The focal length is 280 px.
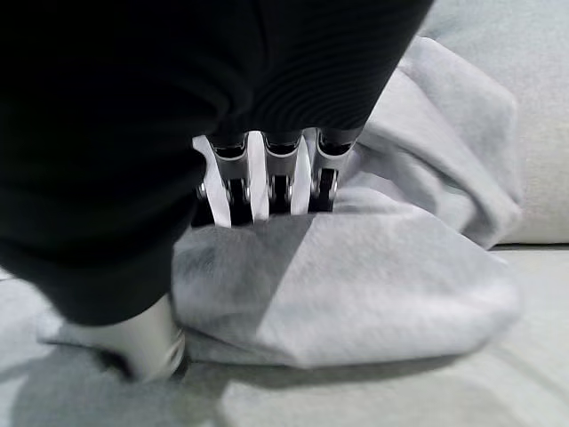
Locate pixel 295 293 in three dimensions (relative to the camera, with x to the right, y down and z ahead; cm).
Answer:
(0.9, 2.5, 10.6)

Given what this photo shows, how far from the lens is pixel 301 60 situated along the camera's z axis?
0.065 m

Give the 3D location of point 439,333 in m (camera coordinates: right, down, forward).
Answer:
(0.065, 0.041, 0.109)

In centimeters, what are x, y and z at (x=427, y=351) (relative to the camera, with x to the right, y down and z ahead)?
(6.1, 4.9, 11.1)

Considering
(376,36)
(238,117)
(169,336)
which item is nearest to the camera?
(376,36)

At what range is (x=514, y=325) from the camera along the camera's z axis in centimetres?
11.4

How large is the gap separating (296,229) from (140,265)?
0.066 metres

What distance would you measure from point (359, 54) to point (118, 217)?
6.3 centimetres

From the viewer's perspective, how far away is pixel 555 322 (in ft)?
0.388

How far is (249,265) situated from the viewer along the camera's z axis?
0.358 ft

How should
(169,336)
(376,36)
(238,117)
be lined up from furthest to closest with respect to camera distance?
(169,336) > (238,117) > (376,36)

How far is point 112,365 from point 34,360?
0.032m

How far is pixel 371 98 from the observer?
8.6 centimetres

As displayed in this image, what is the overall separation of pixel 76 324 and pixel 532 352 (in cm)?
15.7

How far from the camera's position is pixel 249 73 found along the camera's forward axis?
0.063 metres

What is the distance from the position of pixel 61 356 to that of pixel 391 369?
12.8 cm

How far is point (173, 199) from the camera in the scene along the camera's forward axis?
0.062m

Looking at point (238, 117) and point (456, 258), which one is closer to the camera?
point (238, 117)

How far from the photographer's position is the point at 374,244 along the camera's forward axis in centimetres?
11.2

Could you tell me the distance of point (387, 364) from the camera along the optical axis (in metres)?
0.112

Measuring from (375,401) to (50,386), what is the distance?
4.49 inches

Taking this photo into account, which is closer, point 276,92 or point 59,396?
point 276,92
